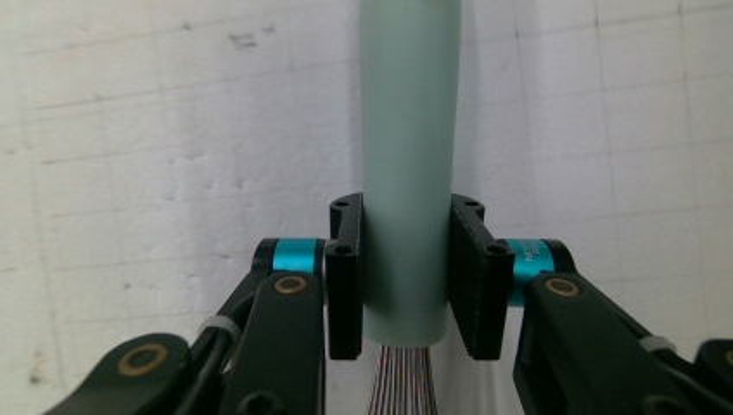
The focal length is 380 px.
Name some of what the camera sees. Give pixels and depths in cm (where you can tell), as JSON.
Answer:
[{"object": "white gridded mat", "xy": [130, 173], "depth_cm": 13.1}, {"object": "pale green handle", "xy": [410, 156], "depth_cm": 8.2}, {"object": "wires", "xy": [403, 381]}]

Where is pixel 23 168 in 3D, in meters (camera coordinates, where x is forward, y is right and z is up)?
(0.135, -0.124, 0.014)

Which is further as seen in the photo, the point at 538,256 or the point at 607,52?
the point at 607,52

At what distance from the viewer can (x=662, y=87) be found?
0.113 meters

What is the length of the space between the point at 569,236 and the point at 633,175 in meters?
0.027

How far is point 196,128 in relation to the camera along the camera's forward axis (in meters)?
0.128

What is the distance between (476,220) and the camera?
84 millimetres

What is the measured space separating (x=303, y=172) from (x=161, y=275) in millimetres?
63

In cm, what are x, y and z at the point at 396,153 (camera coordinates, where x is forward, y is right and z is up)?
(8.2, 0.7, 1.2)

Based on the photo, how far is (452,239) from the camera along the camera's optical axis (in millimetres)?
89

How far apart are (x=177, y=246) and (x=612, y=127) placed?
0.487ft

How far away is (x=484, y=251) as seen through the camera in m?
0.071

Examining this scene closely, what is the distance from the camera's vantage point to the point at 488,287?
71 mm

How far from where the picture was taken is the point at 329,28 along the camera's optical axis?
122 mm

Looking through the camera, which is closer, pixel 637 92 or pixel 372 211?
pixel 372 211

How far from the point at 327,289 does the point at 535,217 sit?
0.077m

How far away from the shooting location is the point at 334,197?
125mm
